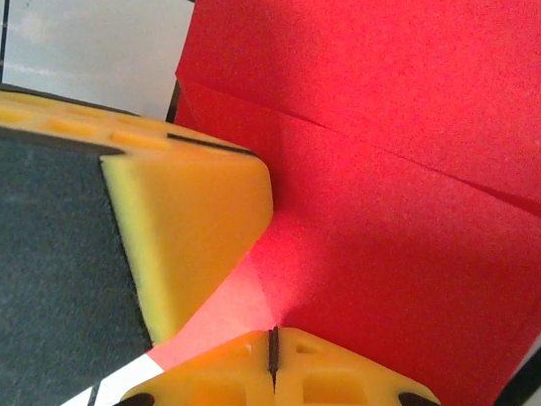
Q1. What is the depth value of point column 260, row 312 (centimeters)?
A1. 10.0 centimeters from the camera.

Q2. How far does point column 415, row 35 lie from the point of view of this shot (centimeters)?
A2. About 7.1 centimeters.

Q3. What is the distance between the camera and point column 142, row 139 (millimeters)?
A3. The camera is 74 millimeters from point column 142, row 139.

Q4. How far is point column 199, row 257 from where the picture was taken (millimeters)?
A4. About 70 millimeters.

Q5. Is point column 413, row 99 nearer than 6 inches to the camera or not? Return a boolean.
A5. True

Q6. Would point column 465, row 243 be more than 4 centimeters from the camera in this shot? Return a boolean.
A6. True

